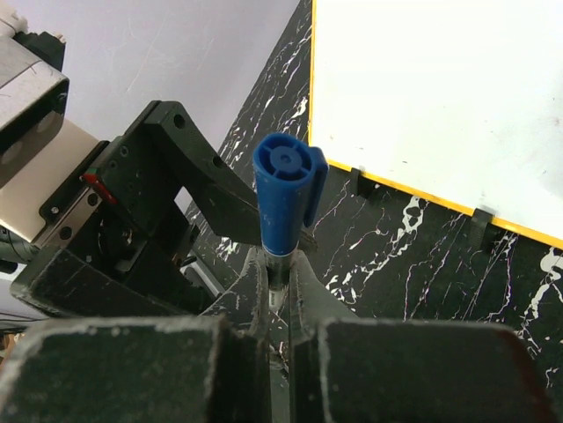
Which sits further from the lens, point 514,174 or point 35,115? point 514,174
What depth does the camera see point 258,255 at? 13.7cm
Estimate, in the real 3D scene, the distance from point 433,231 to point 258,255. 24.1cm
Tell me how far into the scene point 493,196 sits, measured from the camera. 25.6cm
